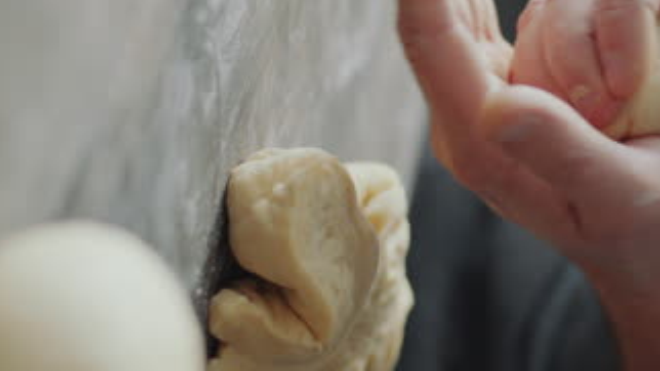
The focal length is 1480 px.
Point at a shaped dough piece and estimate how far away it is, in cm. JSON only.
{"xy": [304, 236], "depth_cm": 66.2}
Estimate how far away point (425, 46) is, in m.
0.664
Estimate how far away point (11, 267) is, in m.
0.502
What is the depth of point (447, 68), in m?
0.662
